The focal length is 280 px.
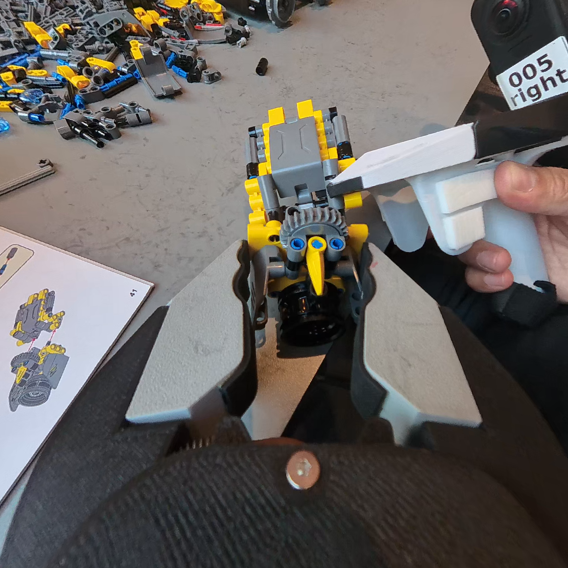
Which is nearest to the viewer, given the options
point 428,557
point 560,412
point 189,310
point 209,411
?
point 428,557

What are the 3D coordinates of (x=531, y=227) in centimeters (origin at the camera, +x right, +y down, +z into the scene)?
(14.6, -3.3, 15.4)

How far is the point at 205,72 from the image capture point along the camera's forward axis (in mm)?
247

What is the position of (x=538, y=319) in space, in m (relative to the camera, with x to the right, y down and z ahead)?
(0.151, 0.021, 0.158)

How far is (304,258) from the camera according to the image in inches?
4.74

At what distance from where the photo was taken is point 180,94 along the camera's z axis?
0.24m

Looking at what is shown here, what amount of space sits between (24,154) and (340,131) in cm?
22.0

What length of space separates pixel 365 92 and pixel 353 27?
12.6cm

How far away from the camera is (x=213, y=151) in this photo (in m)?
0.21

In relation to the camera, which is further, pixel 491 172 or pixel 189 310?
pixel 491 172

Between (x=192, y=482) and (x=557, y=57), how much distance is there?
0.825ft

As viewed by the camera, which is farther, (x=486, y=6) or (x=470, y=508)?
(x=486, y=6)

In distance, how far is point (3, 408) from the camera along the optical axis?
0.14m

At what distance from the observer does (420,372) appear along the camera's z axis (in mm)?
69

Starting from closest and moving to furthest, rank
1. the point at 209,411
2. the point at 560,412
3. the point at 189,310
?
1. the point at 209,411
2. the point at 189,310
3. the point at 560,412

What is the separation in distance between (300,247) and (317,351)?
0.191ft

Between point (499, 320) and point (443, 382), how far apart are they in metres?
0.15

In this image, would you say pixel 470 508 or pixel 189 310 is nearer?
pixel 470 508

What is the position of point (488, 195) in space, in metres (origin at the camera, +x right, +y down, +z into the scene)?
(0.101, -0.044, 0.131)

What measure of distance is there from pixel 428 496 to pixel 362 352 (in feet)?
0.11

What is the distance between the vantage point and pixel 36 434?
13.1 cm

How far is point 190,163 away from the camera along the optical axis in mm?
205

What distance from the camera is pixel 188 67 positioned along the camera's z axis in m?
0.25
